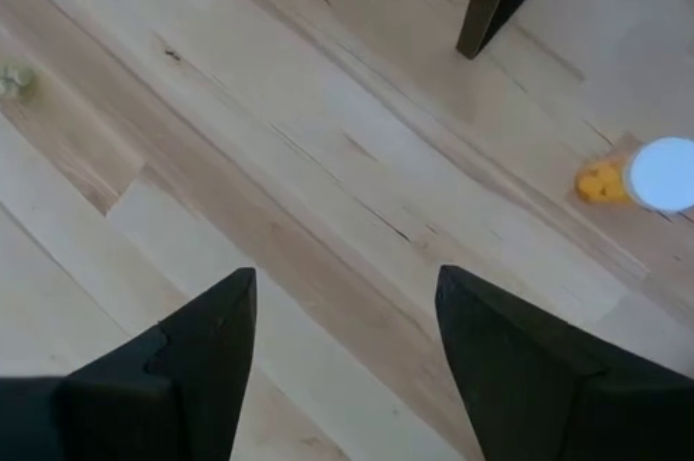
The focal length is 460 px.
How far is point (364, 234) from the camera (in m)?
0.24
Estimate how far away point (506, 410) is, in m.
0.08
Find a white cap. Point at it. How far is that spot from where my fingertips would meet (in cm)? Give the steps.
Where the fingertips would meet: at (349, 286), depth ~ 10.9 cm
White cap: at (672, 166), depth ~ 16.1 cm
Forward = object depth - fingertip depth = 16.1 - 10.9 = 5.2 cm
Right of the fingertips ~ 12.0 cm
Down from the fingertips ~ -3.4 cm
Distance = sqrt(forward**2 + right**2 + down**2) = sqrt(5.2**2 + 12.0**2 + (-3.4)**2) = 13.5 cm
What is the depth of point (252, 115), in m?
0.26
